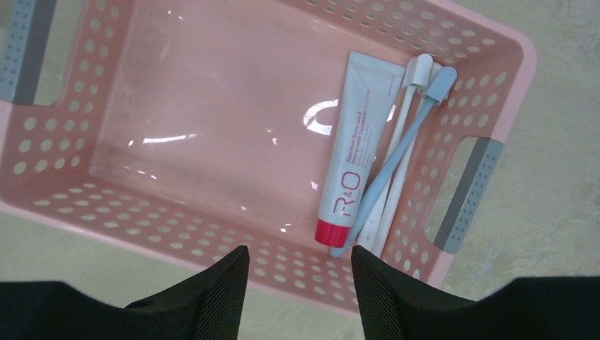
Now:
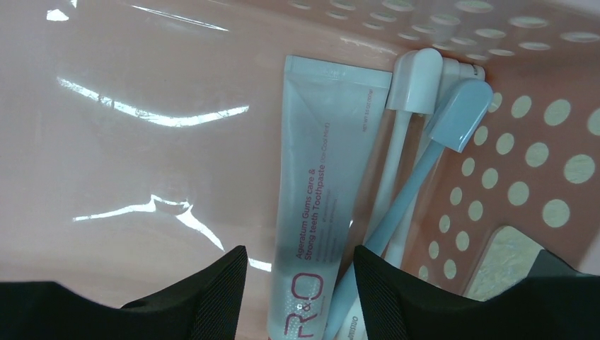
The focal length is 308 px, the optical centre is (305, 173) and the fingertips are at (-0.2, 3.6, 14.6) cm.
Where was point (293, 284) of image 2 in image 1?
[342, 178]
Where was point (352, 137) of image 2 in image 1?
[382, 98]
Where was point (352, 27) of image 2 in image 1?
[388, 40]
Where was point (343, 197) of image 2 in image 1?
[375, 130]
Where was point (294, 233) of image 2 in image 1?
[346, 146]
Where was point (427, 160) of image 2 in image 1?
[423, 111]
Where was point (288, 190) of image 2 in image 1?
[344, 122]
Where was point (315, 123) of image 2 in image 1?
[363, 88]
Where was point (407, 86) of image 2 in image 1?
[413, 71]
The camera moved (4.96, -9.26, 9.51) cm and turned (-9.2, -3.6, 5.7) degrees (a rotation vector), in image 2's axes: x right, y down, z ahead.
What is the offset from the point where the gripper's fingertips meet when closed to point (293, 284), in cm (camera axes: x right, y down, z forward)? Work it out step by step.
In image 1: (342, 178)
Lens distortion: small
With the camera's turn undone = (342, 178) rotated by (9.2, 3.6, -5.7) degrees = (360, 123)
Parallax in y = 123 − 284 = -161 px
Pixels from centre = 123 − 173 = -50 px
Depth = (focal length × move down − pixels from centre × move ahead) / parallax = (308 × (-9.26) − (-50) × 9.51) / (-161) = (-2852.08 − (-475.5)) / (-161) = -2376.58 / (-161) = 14.8 cm
Right of the camera = (x − centre x) × depth / focal length = (293 − 305) × 14.8 / 308 = -0.6 cm
Down from the camera = (y − centre y) × depth / focal length = (284 − 173) × 14.8 / 308 = 5.3 cm
Offset = (right, down, depth) − fingertips = (-0.6, 5.3, 14.8) − (-0.2, 3.6, 14.6) = (-0.4, 1.7, 0.2) cm
Between the fingers? maybe
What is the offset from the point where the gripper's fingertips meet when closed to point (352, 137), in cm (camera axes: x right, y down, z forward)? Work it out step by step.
In image 1: (382, 98)
Lens distortion: small
With the camera's turn undone = (382, 98) rotated by (9.2, 3.6, -5.7) degrees = (397, 32)
Parallax in y = 32 − 137 = -105 px
Pixels from centre = 32 − 173 = -141 px
Depth = (focal length × move down − pixels from centre × move ahead) / parallax = (308 × (-9.26) − (-141) × 9.51) / (-105) = (-2852.08 − (-1340.91)) / (-105) = -1511.17 / (-105) = 14.4 cm
Right of the camera = (x − centre x) × depth / focal length = (352 − 305) × 14.4 / 308 = 2.2 cm
Down from the camera = (y − centre y) × depth / focal length = (137 − 173) × 14.4 / 308 = -1.7 cm
Offset = (right, down, depth) − fingertips = (2.2, -1.7, 14.4) − (-0.2, 3.6, 14.6) = (2.4, -5.3, -0.2) cm
Between the fingers? no
